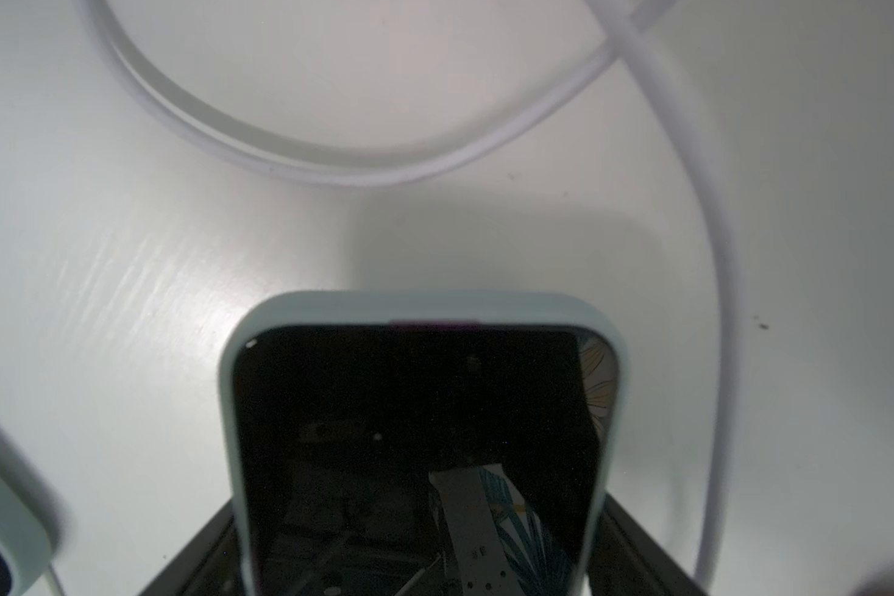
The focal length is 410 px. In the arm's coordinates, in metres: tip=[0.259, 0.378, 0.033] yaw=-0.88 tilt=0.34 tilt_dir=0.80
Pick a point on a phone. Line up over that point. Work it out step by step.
Phone: pixel (369, 561)
Spot straight below the gripper: (421, 512)
Gap right in the picture ~ -0.010 m
Gap up in the picture ~ -0.001 m
Picture right, in the arm's axes = (cos(yaw), sin(yaw)) = (cos(-0.88), sin(-0.88)) = (0.637, -0.771)
Picture up, in the arm's axes = (-sin(yaw), cos(yaw)) = (0.771, 0.637)
Move = gap right * picture right + gap up * picture up = -0.010 * (0.637, -0.771) + (-0.001) * (0.771, 0.637) = (-0.007, 0.007) m
Goal = tip + move = (0.259, 0.378) + (-0.007, 0.007) = (0.252, 0.385) m
Distance to move = sqrt((-0.007)**2 + 0.007**2) = 0.010 m
Lined up before the move (within 0.02 m)? 0.010 < 0.02, so yes
